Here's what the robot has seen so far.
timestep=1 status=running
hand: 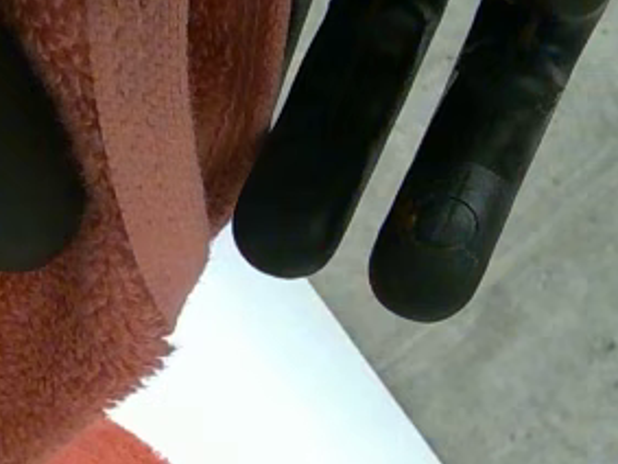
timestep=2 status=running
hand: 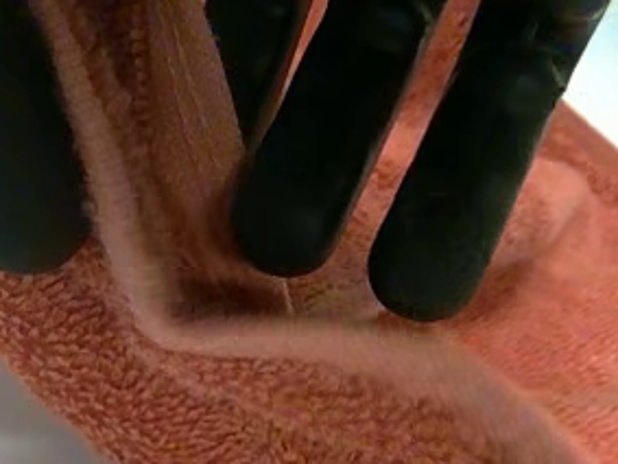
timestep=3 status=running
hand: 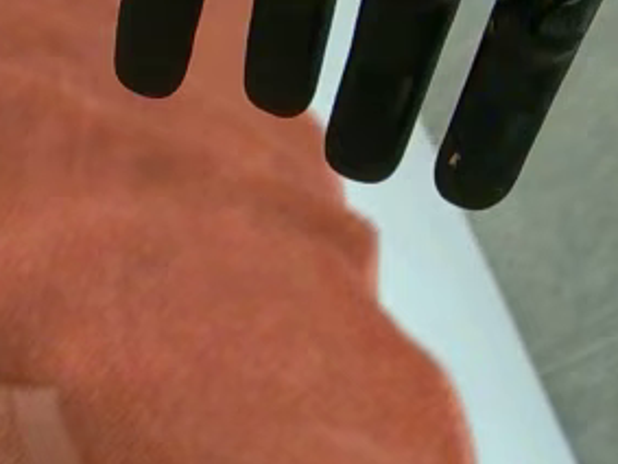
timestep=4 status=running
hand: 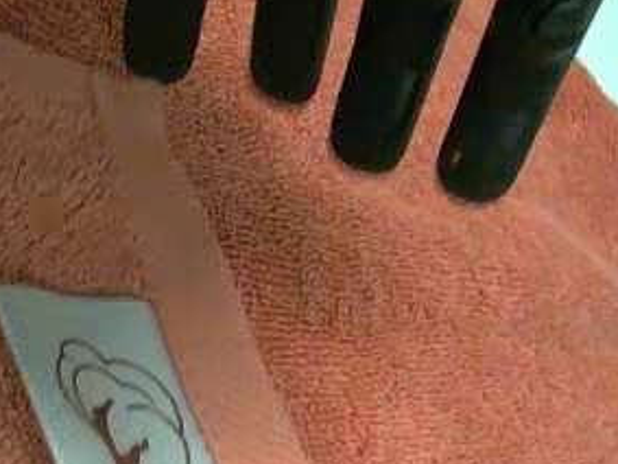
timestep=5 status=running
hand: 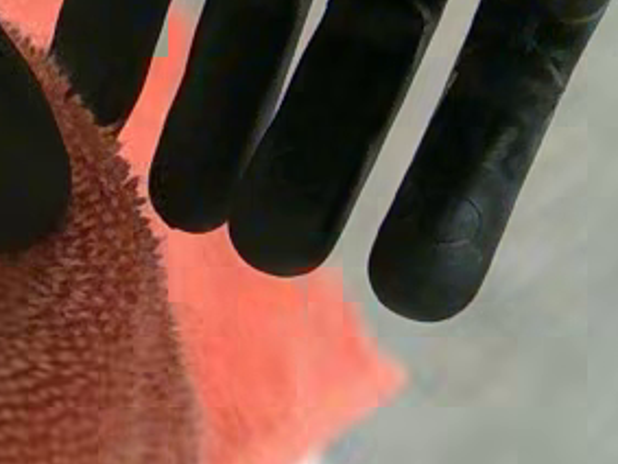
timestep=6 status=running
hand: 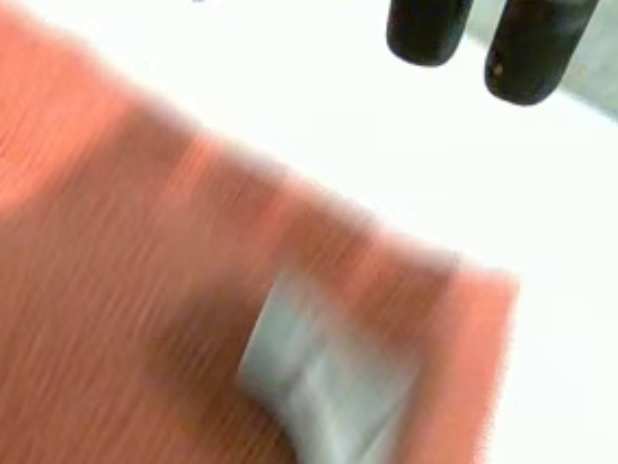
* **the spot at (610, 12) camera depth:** 0.526 m.
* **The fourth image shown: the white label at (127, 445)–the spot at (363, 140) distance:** 0.069 m.
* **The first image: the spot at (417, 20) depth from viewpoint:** 0.147 m.
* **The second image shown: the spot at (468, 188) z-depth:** 0.121 m.
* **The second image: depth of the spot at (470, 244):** 0.121 m.
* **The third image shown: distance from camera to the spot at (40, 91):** 0.363 m.
